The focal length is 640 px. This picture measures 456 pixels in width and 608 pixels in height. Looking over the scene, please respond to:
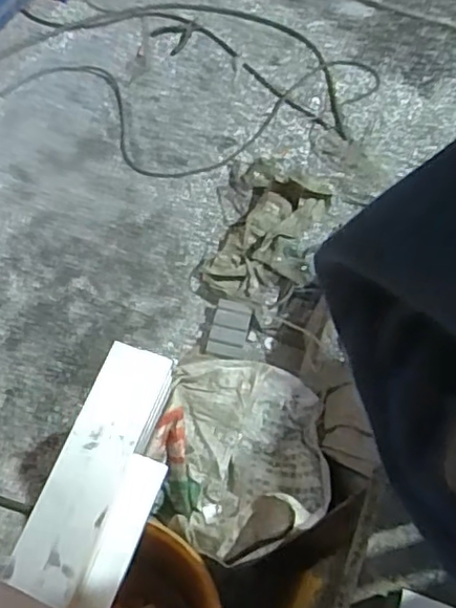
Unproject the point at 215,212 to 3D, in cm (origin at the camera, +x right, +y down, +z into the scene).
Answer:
(-3.2, -20.6, 145.6)

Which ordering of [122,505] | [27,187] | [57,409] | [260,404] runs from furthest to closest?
[27,187] > [57,409] > [260,404] > [122,505]

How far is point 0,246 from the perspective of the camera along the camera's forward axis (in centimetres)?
136.6

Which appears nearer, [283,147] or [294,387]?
[294,387]

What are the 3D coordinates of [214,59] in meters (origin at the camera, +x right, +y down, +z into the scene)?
(-0.040, -0.624, 1.660)

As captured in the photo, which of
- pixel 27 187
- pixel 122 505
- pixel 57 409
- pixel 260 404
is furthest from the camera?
pixel 27 187

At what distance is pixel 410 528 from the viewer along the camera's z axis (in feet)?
1.582

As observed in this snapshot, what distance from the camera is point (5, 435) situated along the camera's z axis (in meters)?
1.182

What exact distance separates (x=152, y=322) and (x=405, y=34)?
1030 millimetres

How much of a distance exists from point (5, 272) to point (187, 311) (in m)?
0.399

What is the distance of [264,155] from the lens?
5.154 feet

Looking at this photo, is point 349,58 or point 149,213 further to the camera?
point 349,58

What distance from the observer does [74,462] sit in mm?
735

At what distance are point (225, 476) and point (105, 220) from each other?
68.7 cm

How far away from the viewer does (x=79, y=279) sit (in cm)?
134.7

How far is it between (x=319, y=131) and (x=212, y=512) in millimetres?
974

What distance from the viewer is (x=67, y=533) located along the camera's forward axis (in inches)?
28.39

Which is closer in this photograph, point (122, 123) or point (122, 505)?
point (122, 505)

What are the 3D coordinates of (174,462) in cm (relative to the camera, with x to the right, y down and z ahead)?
(-8.3, 24.2, 96.9)

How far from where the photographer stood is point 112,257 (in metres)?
1.382

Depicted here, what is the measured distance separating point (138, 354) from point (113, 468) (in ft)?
0.468

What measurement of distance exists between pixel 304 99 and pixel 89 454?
1155 millimetres

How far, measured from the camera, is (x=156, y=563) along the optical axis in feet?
3.242
